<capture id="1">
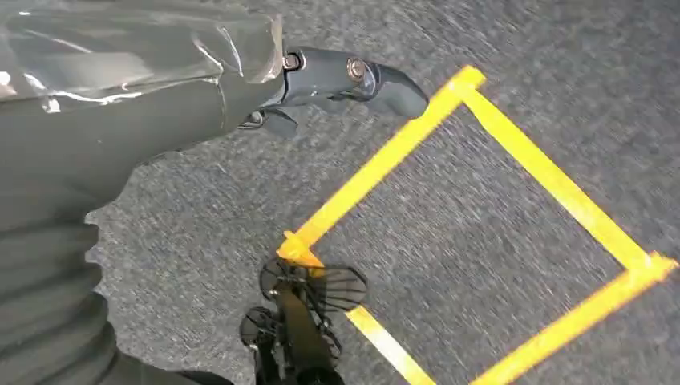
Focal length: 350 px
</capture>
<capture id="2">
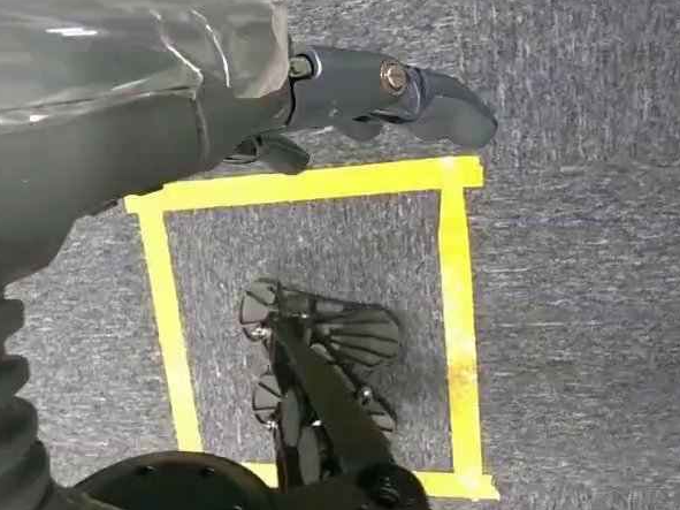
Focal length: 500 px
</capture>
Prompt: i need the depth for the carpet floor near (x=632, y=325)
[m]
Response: Roughly 0.507 m

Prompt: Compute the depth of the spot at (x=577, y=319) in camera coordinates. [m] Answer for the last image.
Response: Roughly 0.519 m

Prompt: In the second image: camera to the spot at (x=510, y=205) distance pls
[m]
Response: Roughly 0.506 m

